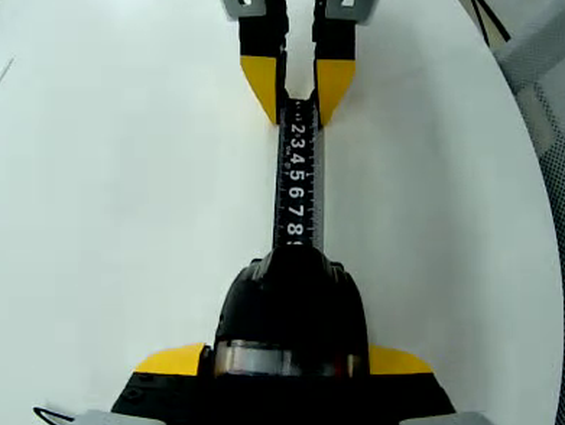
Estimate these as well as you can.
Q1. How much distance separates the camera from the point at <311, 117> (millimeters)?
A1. 176mm, roughly.

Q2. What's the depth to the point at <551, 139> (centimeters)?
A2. Close to 18.8cm.

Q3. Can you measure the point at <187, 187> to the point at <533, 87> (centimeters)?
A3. Approximately 31.1cm.

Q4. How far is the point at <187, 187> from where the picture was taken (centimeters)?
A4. The camera is 17.3cm from the point at <187, 187>.

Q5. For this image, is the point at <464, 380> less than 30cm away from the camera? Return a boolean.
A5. true

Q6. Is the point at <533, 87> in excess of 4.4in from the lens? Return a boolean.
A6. true

